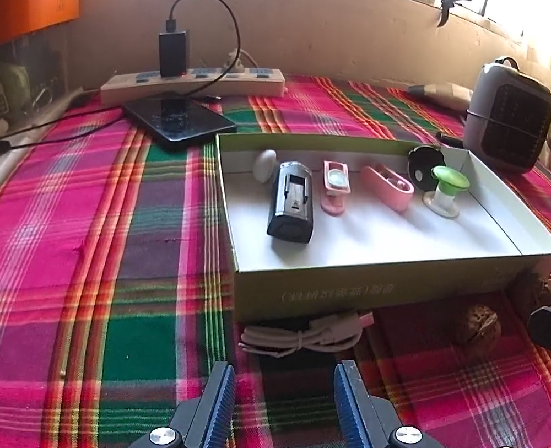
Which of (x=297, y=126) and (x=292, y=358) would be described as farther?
(x=297, y=126)

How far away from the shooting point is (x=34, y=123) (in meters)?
0.381

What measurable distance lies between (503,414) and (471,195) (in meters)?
0.222

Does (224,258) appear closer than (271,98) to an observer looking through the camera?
Yes

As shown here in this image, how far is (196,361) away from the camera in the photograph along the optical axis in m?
0.144

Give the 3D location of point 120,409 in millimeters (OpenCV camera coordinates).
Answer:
(-69, 78, 121)

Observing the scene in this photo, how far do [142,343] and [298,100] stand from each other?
38.9 cm

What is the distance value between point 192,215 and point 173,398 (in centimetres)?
12.8

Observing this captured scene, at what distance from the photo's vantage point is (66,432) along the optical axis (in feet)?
0.351

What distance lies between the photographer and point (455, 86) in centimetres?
51.9

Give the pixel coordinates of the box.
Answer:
(394, 285)

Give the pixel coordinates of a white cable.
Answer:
(306, 337)

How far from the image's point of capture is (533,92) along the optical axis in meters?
0.299

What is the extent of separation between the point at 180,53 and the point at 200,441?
464mm

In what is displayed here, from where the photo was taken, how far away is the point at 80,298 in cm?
16.5

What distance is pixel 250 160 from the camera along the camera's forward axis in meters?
0.266

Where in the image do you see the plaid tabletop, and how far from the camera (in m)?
[63,296], 0.165 m

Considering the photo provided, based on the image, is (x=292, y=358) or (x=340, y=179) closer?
(x=292, y=358)

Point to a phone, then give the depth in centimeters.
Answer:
[179, 122], 33.2 centimeters

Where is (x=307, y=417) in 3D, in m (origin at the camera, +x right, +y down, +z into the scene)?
(0.014, 0.082, 0.127)

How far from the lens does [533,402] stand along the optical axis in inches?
5.14
